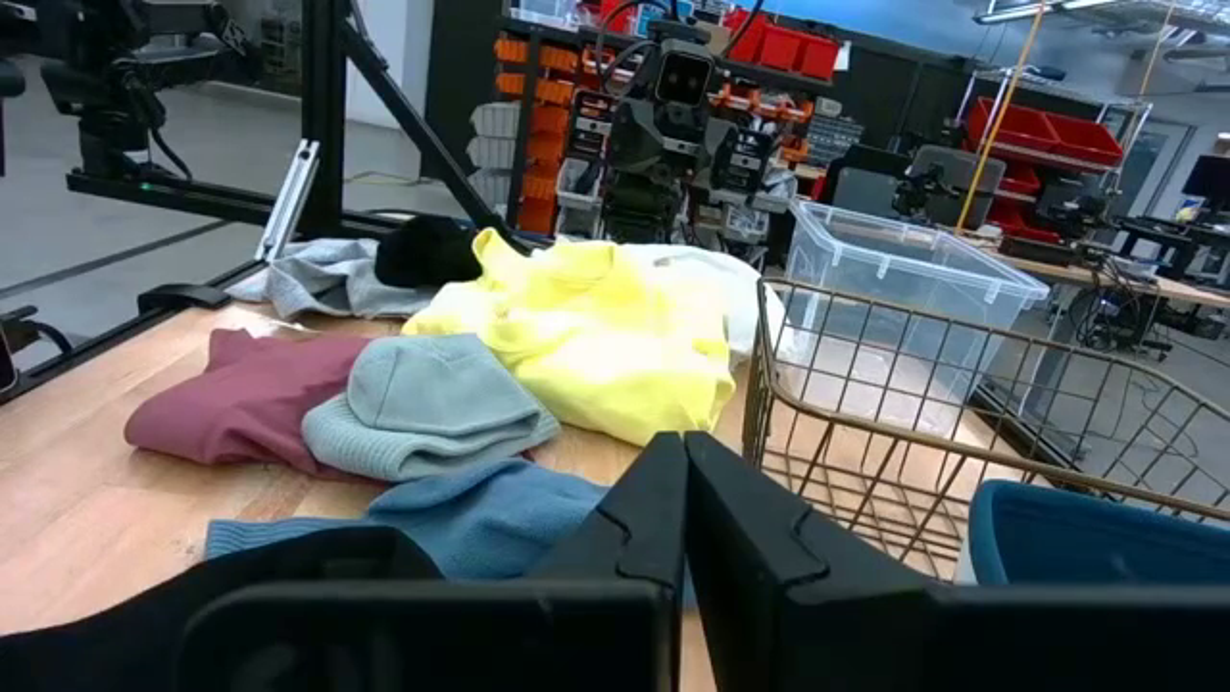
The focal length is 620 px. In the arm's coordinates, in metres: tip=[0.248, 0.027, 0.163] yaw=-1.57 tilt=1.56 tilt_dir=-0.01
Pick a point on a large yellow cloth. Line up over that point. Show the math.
Large yellow cloth: pixel (600, 331)
Going straight down, the gripper lands: below the image
Gap right in the image ≈ -0.005 m
Gap up in the image ≈ 0.339 m
Image right, in the arm's axes = (cos(yaw), sin(yaw)) = (cos(-1.57), sin(-1.57)) = (0.001, -1.000)
Image up, in the arm's axes = (-sin(yaw), cos(yaw)) = (1.000, 0.001)
Move = gap right * image right + gap up * image up = -0.005 * (0.001, -1.000) + 0.339 * (1.000, 0.001) = (0.339, 0.005) m
New position = tip + move = (0.248, 0.027) + (0.339, 0.005) = (0.587, 0.032) m
Length of the move = sqrt(0.339^2 + 0.005^2) = 0.339 m
Lined up before moving (within 0.02 m)? 0.339 >= 0.02, so no
